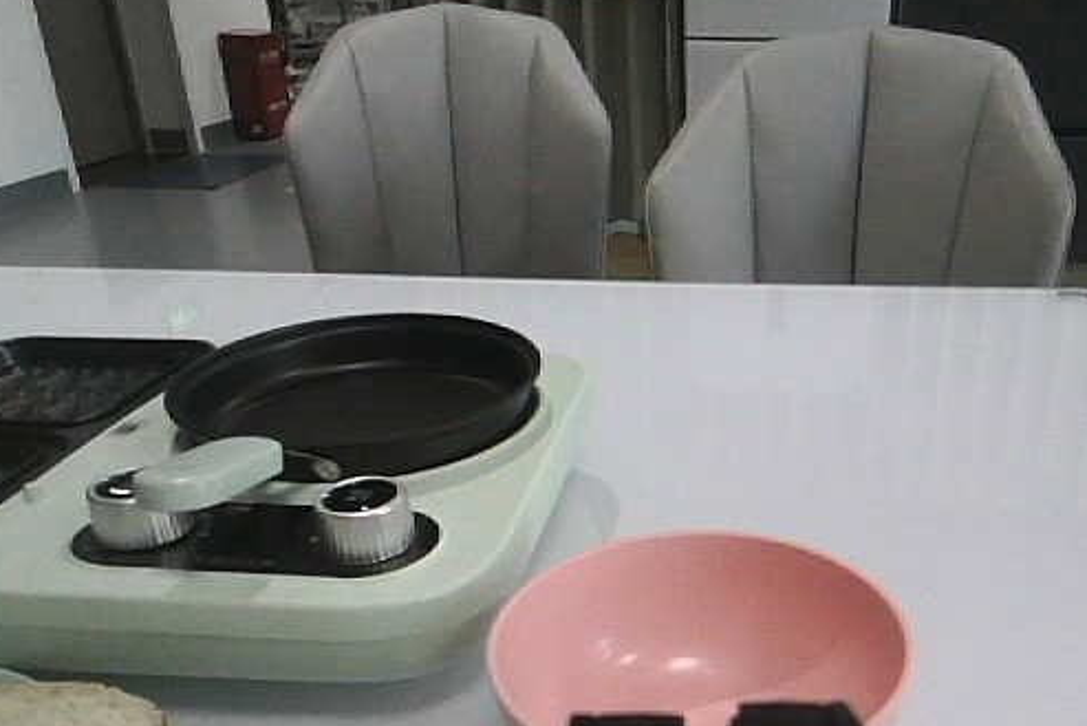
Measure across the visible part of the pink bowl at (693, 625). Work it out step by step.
Actual size ≈ 13.0 cm
Edges: (488, 655), (909, 655)
Size in the image = 909 - 488 = 421 px
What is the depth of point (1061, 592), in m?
0.467
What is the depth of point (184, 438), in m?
0.473
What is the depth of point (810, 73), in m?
1.280
